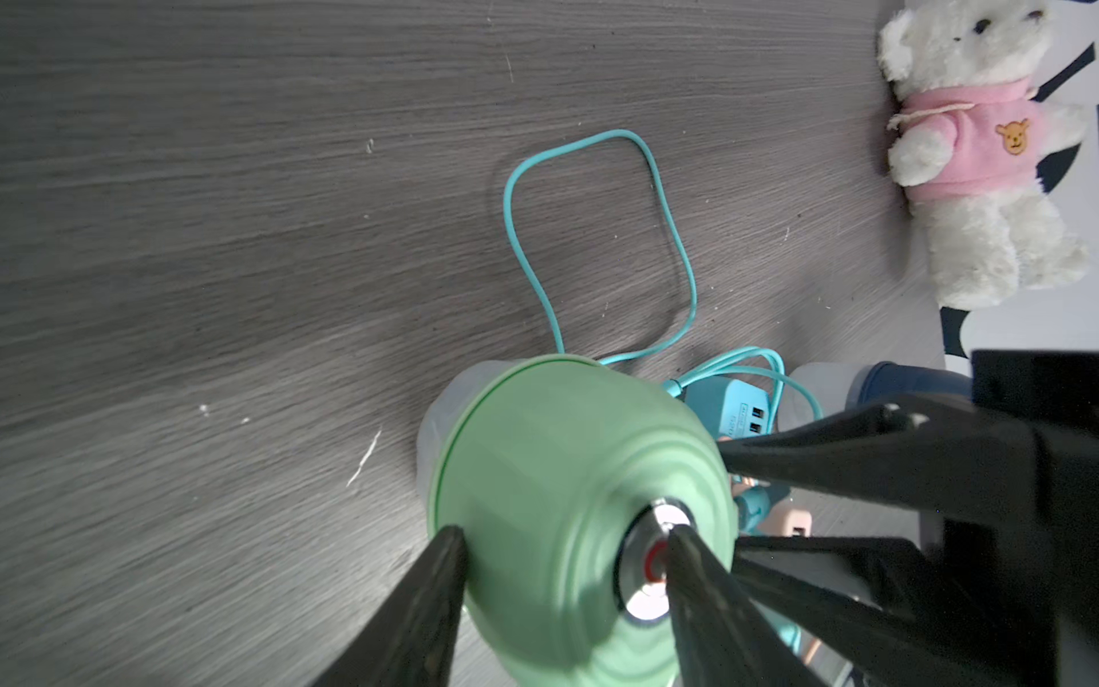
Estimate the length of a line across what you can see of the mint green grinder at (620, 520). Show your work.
Actual span: about 8.3 cm
Edge pixels: (427, 520), (736, 520)
Span in pixels = 736 - 427 = 309 px
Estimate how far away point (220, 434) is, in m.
0.134
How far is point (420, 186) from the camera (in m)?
0.170
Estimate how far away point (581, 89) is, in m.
0.217
